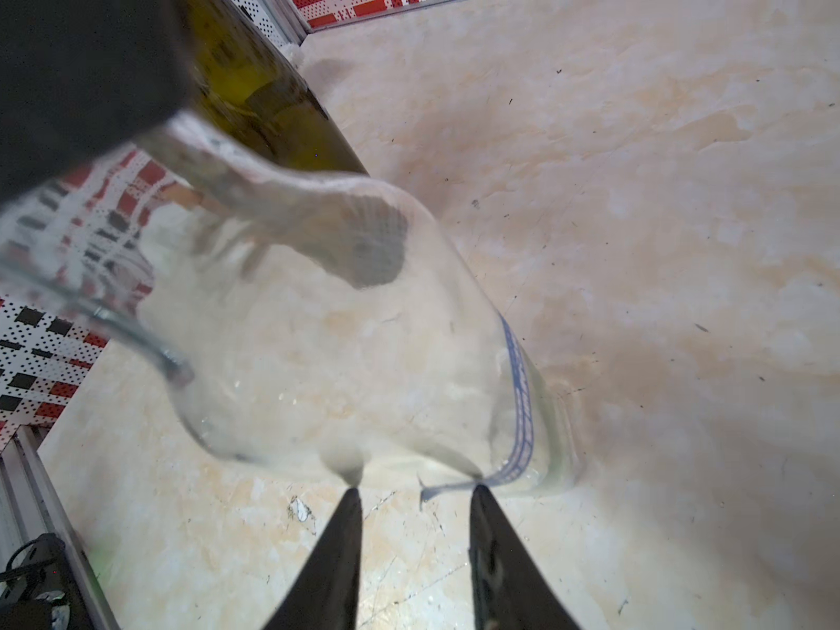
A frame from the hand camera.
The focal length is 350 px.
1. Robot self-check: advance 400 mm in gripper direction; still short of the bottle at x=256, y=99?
nope
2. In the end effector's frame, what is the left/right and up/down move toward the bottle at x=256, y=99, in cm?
8.6 cm to the left and 9.8 cm up
